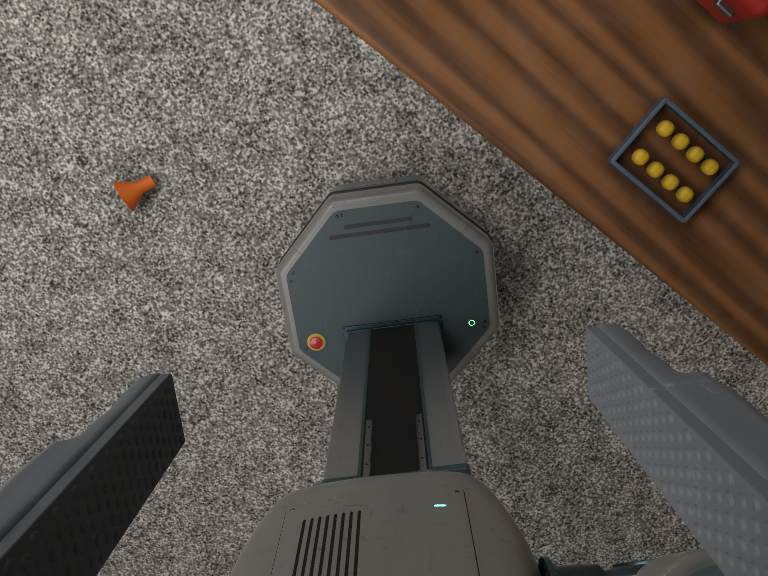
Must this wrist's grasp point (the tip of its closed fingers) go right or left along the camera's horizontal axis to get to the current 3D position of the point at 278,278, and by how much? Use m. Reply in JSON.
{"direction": "left", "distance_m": 0.265}

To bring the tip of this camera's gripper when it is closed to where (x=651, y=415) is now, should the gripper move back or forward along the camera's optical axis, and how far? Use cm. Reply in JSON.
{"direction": "back", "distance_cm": 5.6}

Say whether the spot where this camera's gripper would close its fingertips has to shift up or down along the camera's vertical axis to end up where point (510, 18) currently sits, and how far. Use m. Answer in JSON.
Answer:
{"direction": "up", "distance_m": 0.428}

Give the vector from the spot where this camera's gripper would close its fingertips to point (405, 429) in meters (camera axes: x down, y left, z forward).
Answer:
(0.222, -0.039, 0.962)

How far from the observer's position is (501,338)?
1964 mm

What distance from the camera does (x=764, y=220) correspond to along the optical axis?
3.454 feet

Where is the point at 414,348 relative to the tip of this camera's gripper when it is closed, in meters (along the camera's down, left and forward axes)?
(0.109, -0.071, 1.302)

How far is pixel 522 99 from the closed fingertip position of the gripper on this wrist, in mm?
880

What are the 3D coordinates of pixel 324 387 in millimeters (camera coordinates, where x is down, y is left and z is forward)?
(307, 184, 2019)

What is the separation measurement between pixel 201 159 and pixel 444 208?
0.706 meters

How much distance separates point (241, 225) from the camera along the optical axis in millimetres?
1864

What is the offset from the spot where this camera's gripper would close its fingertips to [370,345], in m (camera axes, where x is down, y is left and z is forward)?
(0.107, 0.031, 1.355)

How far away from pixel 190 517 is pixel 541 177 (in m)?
1.721

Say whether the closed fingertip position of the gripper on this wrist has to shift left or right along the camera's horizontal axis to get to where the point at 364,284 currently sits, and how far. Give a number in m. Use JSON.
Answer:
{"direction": "left", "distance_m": 0.048}

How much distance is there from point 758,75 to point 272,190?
48.04 inches

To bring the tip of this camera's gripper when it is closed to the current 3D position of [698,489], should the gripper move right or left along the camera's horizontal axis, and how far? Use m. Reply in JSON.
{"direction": "right", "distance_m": 0.064}

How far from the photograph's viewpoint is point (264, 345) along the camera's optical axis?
1.977 metres

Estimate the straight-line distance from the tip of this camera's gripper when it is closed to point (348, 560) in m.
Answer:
0.436

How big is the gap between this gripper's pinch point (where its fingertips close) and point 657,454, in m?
0.085

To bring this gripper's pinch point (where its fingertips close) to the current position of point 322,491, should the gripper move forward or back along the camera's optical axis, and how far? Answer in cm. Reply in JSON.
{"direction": "forward", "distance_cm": 49.1}
